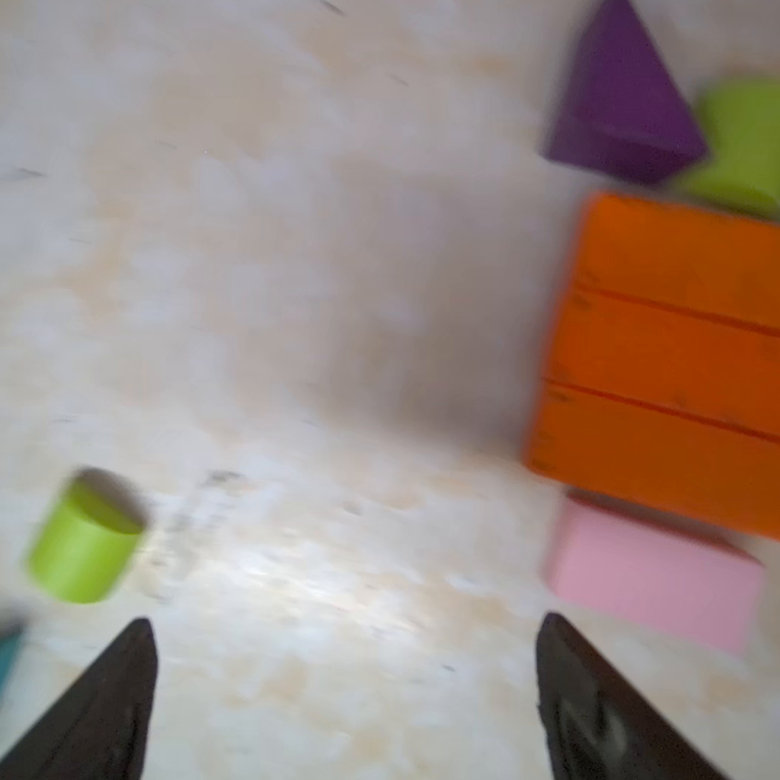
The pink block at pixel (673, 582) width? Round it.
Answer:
about 0.03m
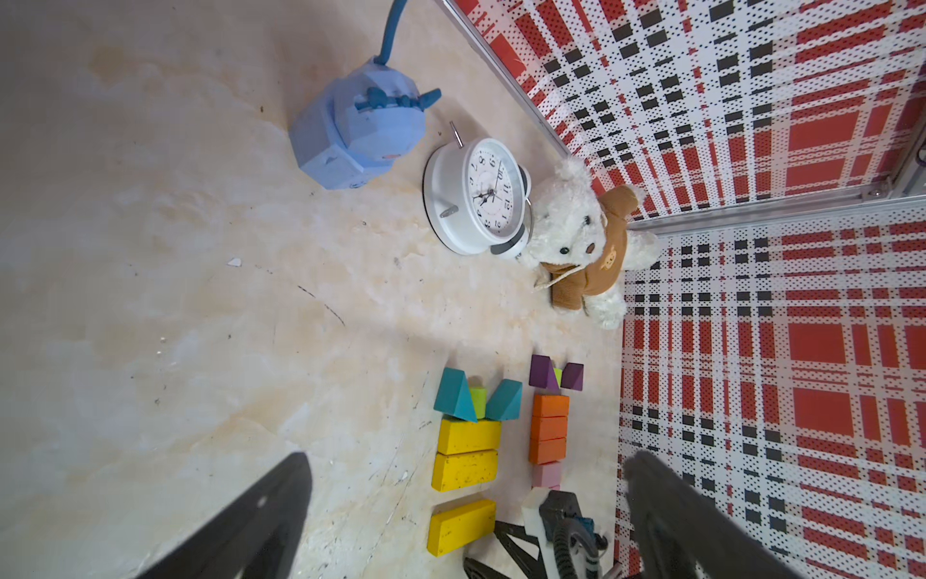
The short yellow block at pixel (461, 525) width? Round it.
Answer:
about 0.04m
